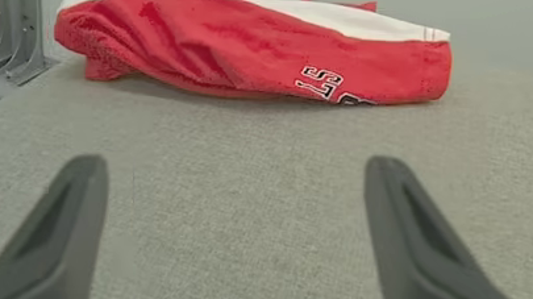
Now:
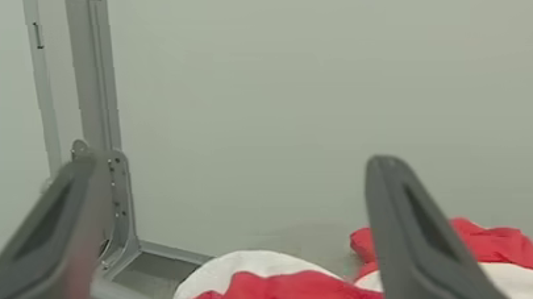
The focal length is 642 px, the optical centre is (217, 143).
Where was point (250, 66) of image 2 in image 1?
out of view
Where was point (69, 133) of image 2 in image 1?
out of view
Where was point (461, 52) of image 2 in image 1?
out of view
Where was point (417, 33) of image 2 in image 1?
out of view
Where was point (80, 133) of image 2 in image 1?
out of view
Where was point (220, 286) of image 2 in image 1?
out of view
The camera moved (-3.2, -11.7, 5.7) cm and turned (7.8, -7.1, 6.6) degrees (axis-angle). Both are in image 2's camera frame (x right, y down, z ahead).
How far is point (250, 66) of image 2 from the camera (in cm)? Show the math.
Same point in image 1: out of view, so can't triangulate
Depth ≈ 75.4 cm
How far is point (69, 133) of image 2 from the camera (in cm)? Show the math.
Same point in image 1: out of view, so can't triangulate
Depth ≈ 86.3 cm
